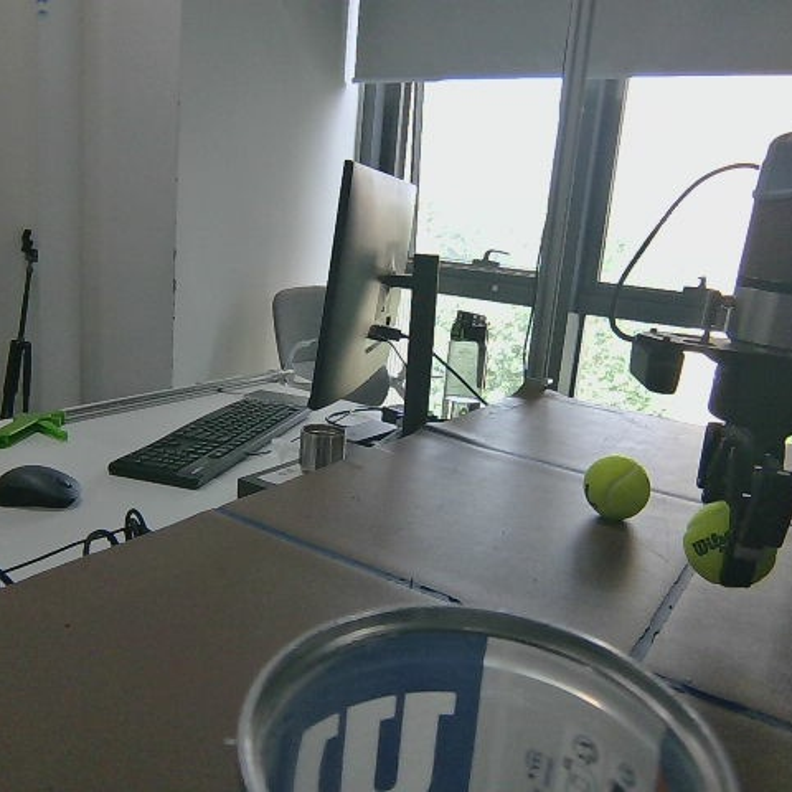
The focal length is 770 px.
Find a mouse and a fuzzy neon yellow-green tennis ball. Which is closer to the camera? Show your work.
Mouse: pixel (30, 485), depth ≈ 96.0 cm
Fuzzy neon yellow-green tennis ball: pixel (617, 490), depth ≈ 77.7 cm
Compare the depths: 77.7 < 96.0
Closer: fuzzy neon yellow-green tennis ball
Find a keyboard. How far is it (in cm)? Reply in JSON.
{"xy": [192, 454], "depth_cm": 114.4}
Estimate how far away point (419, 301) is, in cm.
119.5
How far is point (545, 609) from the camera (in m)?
0.603
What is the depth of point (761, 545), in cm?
51.5
